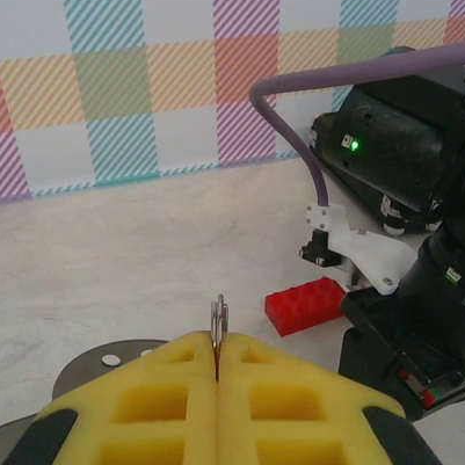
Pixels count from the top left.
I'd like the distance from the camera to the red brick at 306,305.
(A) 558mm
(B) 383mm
B
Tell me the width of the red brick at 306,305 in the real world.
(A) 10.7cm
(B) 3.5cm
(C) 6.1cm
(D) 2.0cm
B
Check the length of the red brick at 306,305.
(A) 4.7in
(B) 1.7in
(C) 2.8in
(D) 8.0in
C
